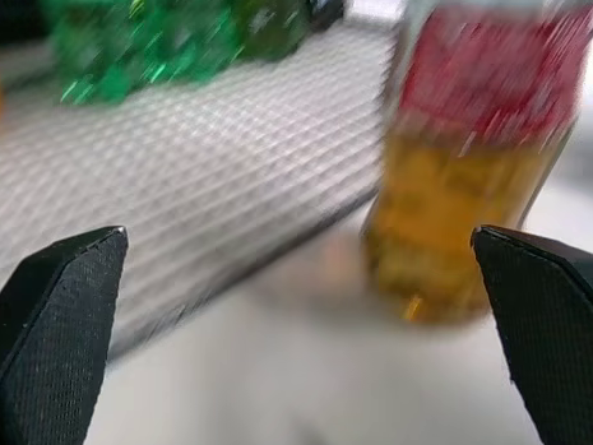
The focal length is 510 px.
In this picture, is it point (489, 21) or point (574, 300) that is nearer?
point (574, 300)

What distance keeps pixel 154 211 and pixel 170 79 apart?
0.157m

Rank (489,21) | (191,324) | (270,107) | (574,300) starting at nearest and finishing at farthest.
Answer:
1. (574,300)
2. (489,21)
3. (191,324)
4. (270,107)

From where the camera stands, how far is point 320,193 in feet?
0.785

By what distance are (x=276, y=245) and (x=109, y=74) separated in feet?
0.598

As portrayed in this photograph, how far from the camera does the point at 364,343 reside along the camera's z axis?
169 millimetres

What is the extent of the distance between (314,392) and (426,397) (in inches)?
1.30

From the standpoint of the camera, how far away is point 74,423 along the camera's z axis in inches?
2.84

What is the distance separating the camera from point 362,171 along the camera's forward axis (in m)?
0.255

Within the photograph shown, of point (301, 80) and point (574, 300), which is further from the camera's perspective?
point (301, 80)

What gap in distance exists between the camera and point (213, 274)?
0.193m

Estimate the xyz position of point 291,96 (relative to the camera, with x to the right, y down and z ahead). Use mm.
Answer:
(-4, -84, 335)

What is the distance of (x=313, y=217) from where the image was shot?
0.224 metres

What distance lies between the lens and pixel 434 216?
0.161 meters

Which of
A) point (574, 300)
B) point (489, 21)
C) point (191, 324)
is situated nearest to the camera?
point (574, 300)

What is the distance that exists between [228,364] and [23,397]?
0.104 m

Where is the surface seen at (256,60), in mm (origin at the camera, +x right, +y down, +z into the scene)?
(-31, -125, 385)

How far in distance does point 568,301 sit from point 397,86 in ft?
0.299

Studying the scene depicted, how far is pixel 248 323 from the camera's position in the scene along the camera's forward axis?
0.174 m

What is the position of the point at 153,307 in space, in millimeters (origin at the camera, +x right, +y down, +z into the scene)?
(-51, 31, 177)

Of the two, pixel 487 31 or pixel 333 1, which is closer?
pixel 487 31

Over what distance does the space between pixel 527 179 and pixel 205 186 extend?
0.143 meters

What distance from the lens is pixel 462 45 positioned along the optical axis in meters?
0.133
